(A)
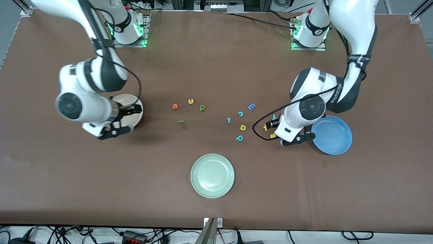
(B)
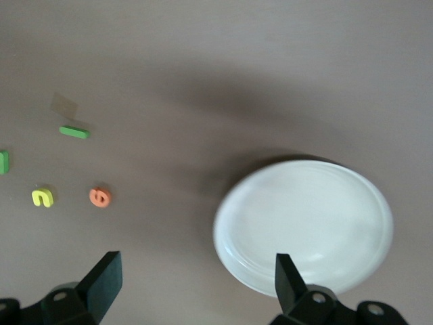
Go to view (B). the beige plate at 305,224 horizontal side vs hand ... right
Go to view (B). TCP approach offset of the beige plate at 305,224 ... 155mm
